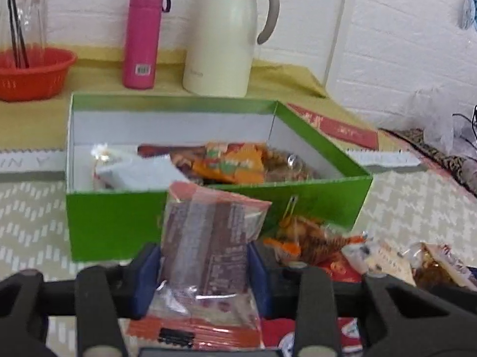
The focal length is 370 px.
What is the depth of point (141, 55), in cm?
65.2
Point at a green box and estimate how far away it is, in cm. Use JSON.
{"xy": [114, 227], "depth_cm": 26.2}
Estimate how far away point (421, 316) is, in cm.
7.6
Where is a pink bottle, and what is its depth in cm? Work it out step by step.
Position in the image: (144, 35)
Edge pixels: (125, 34), (159, 39)
Size in the image = sqrt((159 - 125)**2 + (39 - 34)**2) = 34 px
True size ~ 6.4 cm
Distance = focal length * true size / size in the image = 370 * 6.4 / 34 = 69.6 cm
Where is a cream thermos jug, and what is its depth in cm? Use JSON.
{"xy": [225, 30], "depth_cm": 64.0}
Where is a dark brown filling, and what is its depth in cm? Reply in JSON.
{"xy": [208, 246], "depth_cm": 14.5}
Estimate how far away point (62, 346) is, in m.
0.199
